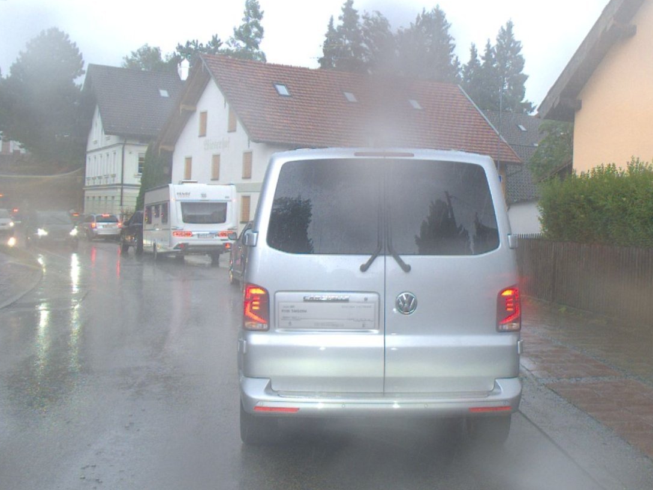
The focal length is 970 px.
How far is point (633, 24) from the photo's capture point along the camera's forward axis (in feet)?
66.2

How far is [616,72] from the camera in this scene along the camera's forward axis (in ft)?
68.2

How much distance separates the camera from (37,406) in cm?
813

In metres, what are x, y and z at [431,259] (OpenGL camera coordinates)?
(0.64, -0.09, -5.91)

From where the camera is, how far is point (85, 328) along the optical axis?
14.0 meters

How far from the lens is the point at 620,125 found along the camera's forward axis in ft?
67.4

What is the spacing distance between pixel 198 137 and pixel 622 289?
41.3 metres

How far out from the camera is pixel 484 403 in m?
5.85

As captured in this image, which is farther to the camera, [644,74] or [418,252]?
[644,74]

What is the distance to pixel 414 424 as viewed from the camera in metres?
5.82

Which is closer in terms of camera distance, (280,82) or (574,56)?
(574,56)

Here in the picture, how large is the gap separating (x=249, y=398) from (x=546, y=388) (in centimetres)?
178

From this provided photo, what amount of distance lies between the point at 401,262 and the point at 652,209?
8.27 m

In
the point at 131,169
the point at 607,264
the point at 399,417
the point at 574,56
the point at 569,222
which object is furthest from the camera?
the point at 131,169

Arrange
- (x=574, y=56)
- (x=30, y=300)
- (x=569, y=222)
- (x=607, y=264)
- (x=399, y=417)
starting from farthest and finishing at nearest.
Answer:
(x=574, y=56) → (x=30, y=300) → (x=569, y=222) → (x=607, y=264) → (x=399, y=417)

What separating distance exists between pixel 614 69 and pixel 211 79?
3357cm

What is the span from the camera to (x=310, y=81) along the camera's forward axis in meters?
51.6

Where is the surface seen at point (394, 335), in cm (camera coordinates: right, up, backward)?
(41, -52, -587)

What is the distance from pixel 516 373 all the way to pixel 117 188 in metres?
65.6

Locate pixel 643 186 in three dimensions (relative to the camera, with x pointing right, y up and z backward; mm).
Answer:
(4502, 796, -13524)

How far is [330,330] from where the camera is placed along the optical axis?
19.2ft

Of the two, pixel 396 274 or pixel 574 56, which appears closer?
pixel 396 274

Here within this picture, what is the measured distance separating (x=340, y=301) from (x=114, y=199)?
221 feet
